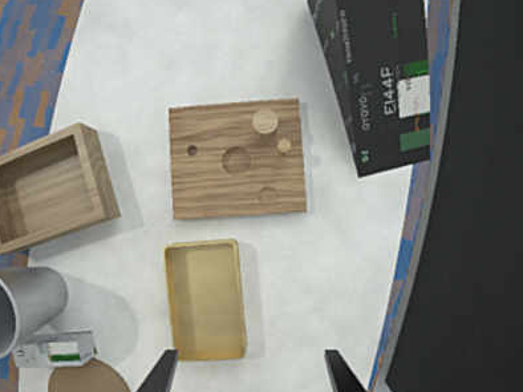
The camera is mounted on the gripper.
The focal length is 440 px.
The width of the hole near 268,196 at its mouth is 0.6 inches.
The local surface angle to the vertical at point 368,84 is 53 degrees.
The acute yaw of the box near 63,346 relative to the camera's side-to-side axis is 10 degrees.
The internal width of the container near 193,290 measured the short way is 2.2 inches.
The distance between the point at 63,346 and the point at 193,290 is 5.0 inches.
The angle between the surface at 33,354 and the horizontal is 0 degrees.
